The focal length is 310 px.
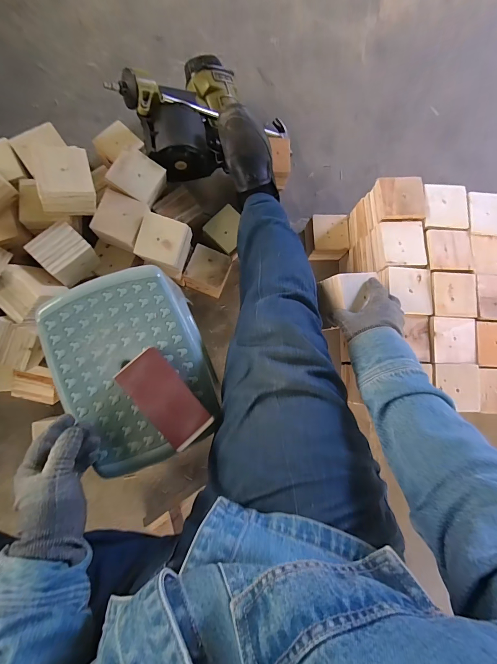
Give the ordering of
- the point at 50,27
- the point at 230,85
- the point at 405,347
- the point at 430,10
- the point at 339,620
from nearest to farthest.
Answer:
the point at 339,620 < the point at 405,347 < the point at 230,85 < the point at 50,27 < the point at 430,10

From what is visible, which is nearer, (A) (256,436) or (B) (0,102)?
(A) (256,436)

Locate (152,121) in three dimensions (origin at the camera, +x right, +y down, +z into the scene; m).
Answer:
(-0.210, -0.460, 0.691)

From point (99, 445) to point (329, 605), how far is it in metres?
0.390

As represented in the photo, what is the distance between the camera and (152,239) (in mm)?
668

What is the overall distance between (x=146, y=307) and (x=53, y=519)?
301mm

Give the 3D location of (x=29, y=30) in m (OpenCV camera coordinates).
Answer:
(-0.626, -0.861, 0.900)

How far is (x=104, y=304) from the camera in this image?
509 mm

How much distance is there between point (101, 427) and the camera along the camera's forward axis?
1.593ft

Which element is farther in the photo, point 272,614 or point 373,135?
point 373,135

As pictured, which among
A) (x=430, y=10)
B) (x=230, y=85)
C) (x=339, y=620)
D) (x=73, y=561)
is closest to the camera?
(x=339, y=620)

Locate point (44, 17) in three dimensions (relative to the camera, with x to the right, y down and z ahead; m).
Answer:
(-0.591, -0.910, 0.912)

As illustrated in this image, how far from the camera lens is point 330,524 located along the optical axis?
365 mm

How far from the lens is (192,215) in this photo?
76.7 cm

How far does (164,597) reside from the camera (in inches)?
9.53

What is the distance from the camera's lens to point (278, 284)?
1.723ft

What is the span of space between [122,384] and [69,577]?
0.225 meters

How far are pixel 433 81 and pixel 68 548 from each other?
4.690 feet

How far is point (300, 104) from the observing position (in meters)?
0.923

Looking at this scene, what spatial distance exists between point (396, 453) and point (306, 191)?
751mm

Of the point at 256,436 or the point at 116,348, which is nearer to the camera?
the point at 256,436

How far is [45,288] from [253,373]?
1.583ft

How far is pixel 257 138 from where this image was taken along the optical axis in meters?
0.696
